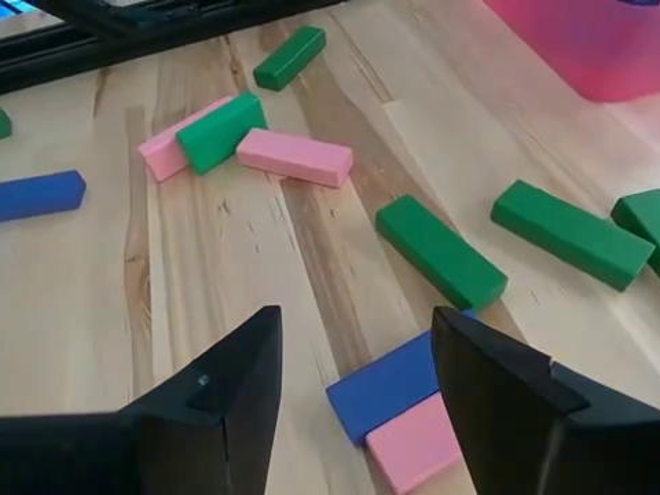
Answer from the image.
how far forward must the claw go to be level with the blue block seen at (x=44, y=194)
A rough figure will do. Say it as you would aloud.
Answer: Nineteen centimetres.
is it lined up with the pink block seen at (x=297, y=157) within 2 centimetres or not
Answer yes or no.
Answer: No.
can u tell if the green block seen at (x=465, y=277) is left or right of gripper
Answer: Right.
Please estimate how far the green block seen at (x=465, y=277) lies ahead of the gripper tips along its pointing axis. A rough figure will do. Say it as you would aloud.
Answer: Ten centimetres.
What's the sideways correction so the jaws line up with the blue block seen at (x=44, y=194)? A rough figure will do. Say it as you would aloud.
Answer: Twenty centimetres left.
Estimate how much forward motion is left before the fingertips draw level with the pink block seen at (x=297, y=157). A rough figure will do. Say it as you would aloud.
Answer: Nineteen centimetres.
